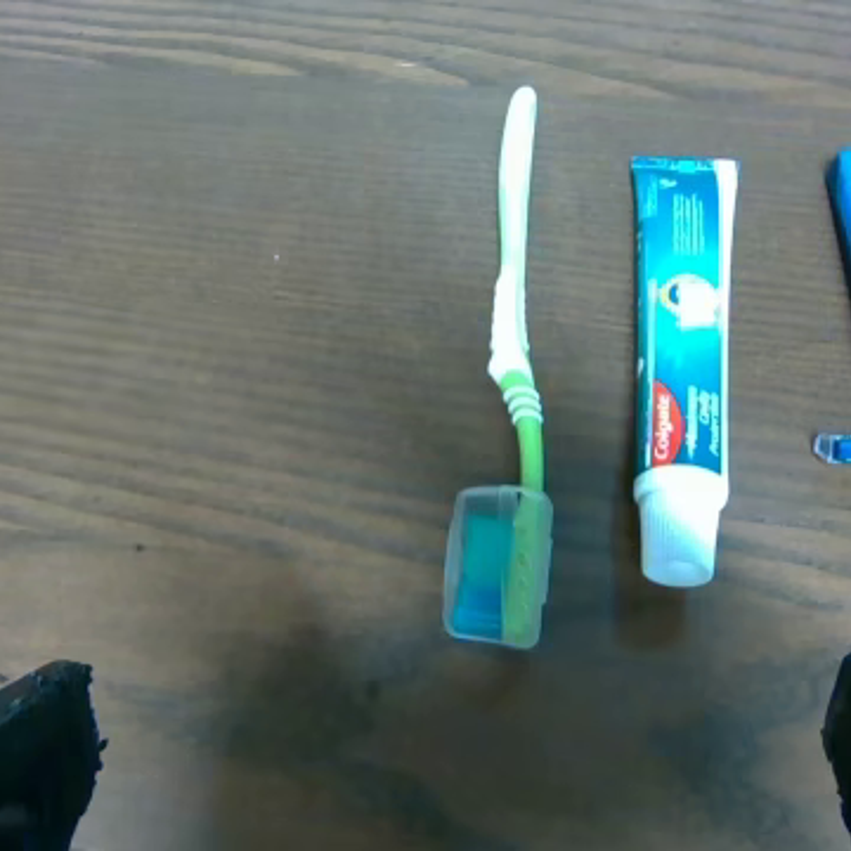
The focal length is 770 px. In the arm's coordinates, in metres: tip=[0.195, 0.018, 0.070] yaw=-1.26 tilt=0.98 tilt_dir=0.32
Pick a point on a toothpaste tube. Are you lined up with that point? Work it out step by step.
Toothpaste tube: at (684, 187)
Spot straight below the gripper: (440, 770)
Offset right in the picture ~ 0.073 m
Offset up in the picture ~ 0.161 m
Picture right, in the arm's axes = (cos(yaw), sin(yaw)) = (cos(-1.26), sin(-1.26)) = (0.306, -0.952)
Picture up, in the arm's axes = (-sin(yaw), cos(yaw)) = (0.952, 0.306)
Move = offset right * picture right + offset up * picture up = 0.073 * (0.306, -0.952) + 0.161 * (0.952, 0.306) = (0.176, -0.020) m
Goal = tip + move = (0.195, 0.018) + (0.176, -0.020) = (0.371, -0.002) m
Length of the move = sqrt(0.176**2 + (-0.020)**2) = 0.177 m
Lined up (within 0.02 m)? 0.177 >= 0.02, so no
